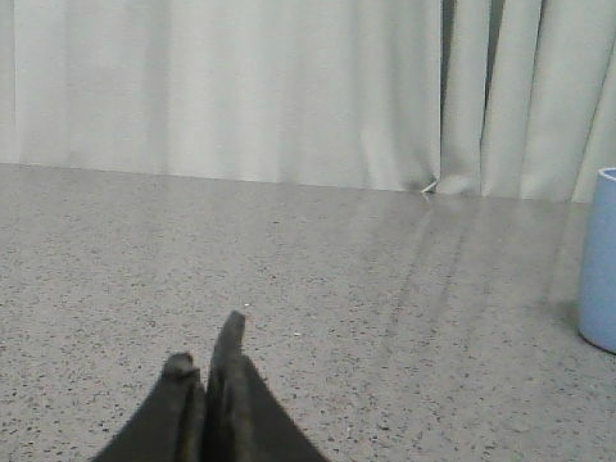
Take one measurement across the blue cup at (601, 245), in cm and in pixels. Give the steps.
Actual size: about 11.0 cm
Edge pixels: (601, 170), (601, 348)
Size in the image = 348 - 170 = 178 px
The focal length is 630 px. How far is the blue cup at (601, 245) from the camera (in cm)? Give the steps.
Depth = focal length * actual size / size in the image = 630 * 11.0 / 178 = 38.9 cm
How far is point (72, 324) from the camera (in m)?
0.38
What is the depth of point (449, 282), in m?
0.49
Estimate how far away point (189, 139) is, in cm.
77.2
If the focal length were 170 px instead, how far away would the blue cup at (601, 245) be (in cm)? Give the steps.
Depth = focal length * actual size / size in the image = 170 * 11.0 / 178 = 10.5 cm
